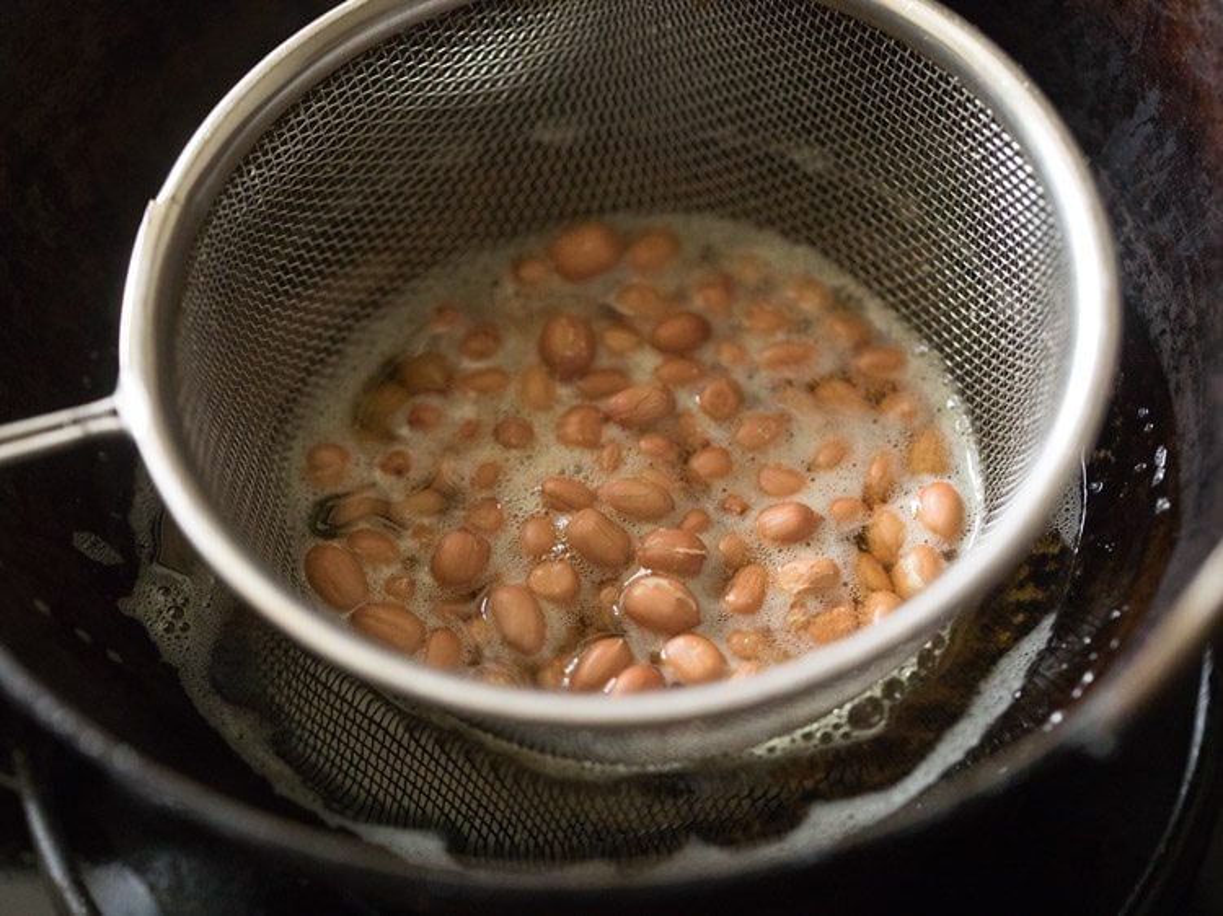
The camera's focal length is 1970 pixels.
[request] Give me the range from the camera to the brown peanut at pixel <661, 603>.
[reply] Maybe 34 centimeters.
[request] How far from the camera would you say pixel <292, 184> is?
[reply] 35 centimeters or so.
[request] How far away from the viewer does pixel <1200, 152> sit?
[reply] Looks like 33 centimeters.
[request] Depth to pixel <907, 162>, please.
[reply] Depth: 37 centimeters.
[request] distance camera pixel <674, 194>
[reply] Roughly 39 centimeters from the viewpoint.
